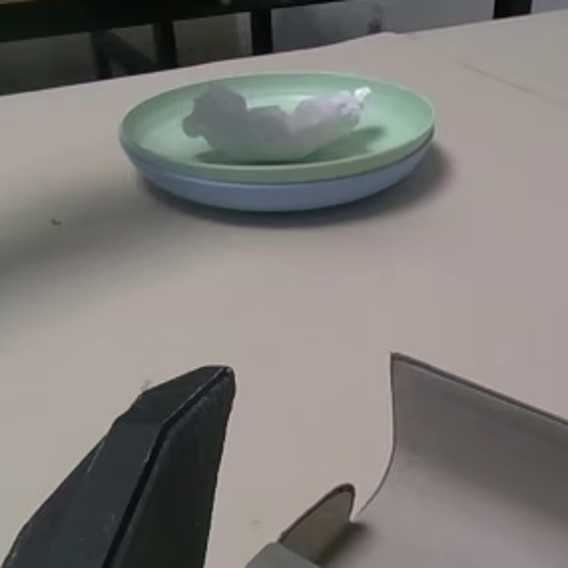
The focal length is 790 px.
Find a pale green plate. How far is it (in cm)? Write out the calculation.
Location: (164, 112)
Edges: (120, 127), (433, 127)
Size in the image = 433 - 120 = 313 px
True size ~ 18.6 cm
Depth = focal length * true size / size in the image = 790 * 18.6 / 313 = 46.9 cm
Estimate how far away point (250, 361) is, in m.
0.322
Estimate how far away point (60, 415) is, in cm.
29.2
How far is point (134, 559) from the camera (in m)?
0.085
